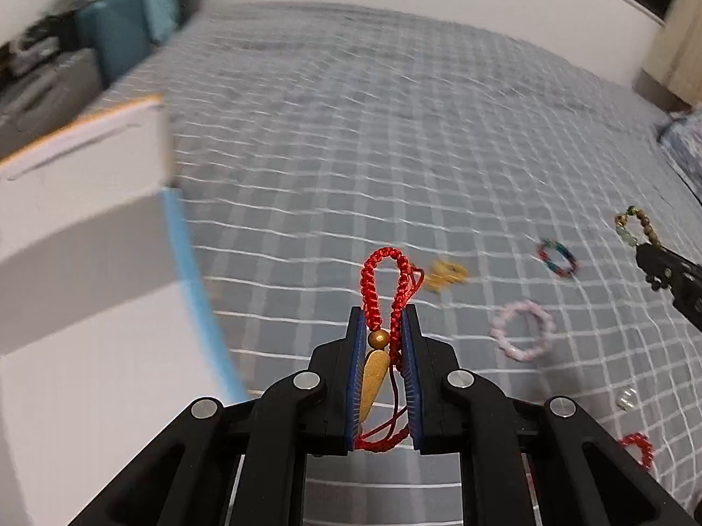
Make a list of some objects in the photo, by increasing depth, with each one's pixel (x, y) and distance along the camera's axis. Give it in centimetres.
1. pink bead bracelet: [545, 321]; 33.7 cm
2. yellow bracelet: [443, 274]; 36.5 cm

